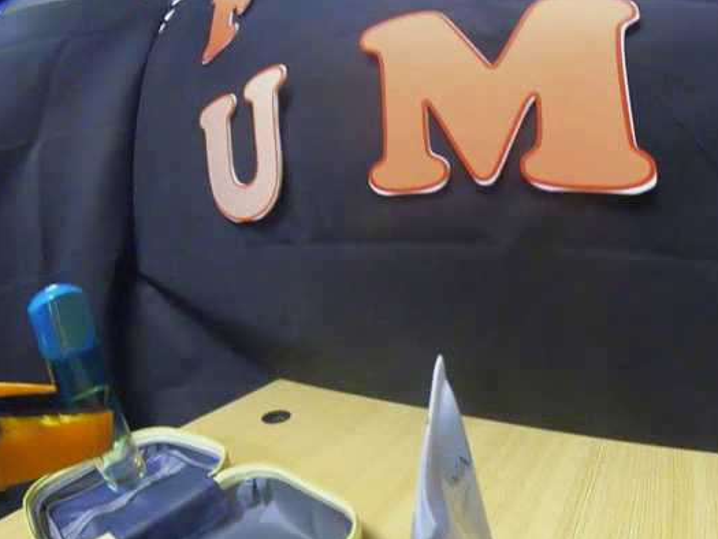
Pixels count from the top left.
how far away is point [387, 107] from the camera in this shot
Report lengths in meters. Format: JSON
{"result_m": 0.558}
In this picture, how far from the camera is point [127, 350]? Report lengths in meters. Format: JSON
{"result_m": 1.000}
need distance point [127, 350] to point [639, 389]
Report lengths in meters. Format: JSON
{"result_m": 1.090}
Distance of point [639, 389] from camera < 0.2m? Format: JSON
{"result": false}
Find the distance between point [479, 126] and point [249, 435]. Report lengths in meters. Format: JSON
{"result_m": 0.608}
